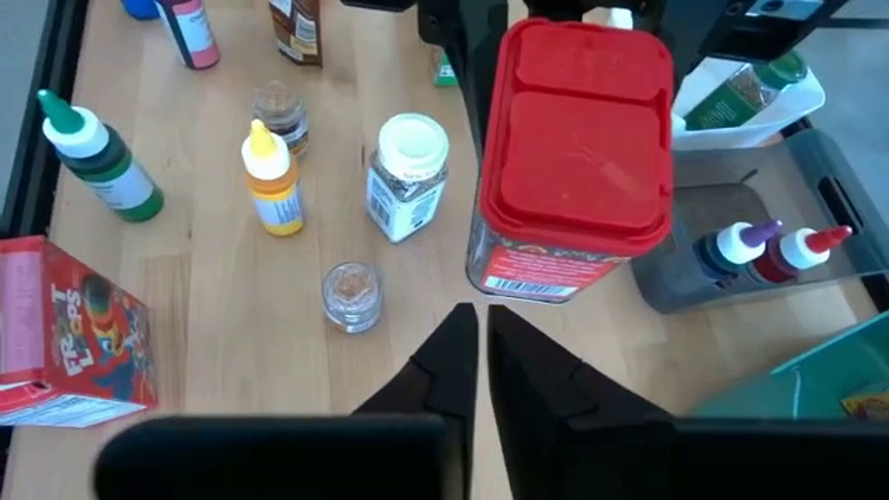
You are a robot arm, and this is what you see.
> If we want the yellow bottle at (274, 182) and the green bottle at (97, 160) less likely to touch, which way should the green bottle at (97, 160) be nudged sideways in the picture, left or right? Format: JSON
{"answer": "left"}
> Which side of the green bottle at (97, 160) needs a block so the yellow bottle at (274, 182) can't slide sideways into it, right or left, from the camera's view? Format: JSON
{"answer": "right"}
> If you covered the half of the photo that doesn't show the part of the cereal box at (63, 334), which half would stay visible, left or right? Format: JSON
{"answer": "left"}
